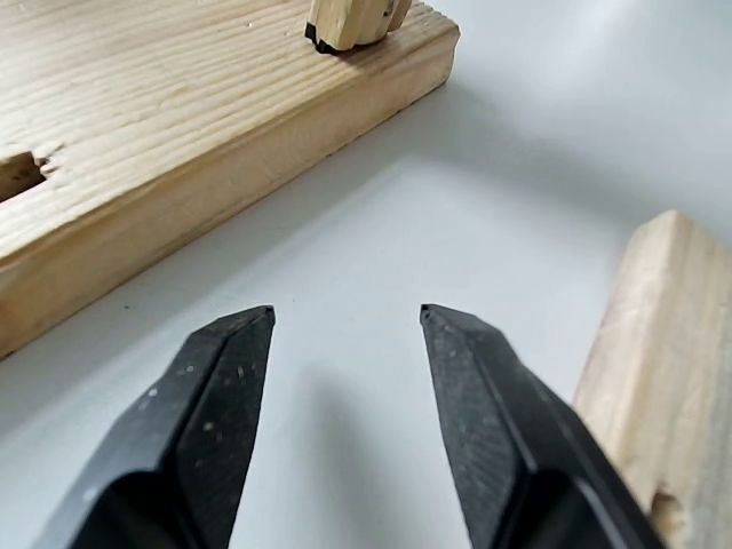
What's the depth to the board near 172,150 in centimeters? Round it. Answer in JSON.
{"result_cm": 11}
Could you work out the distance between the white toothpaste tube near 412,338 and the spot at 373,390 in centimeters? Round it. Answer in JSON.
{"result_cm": null}
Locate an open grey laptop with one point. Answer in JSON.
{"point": null}
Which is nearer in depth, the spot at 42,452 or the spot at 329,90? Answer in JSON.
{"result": "spot at 42,452"}
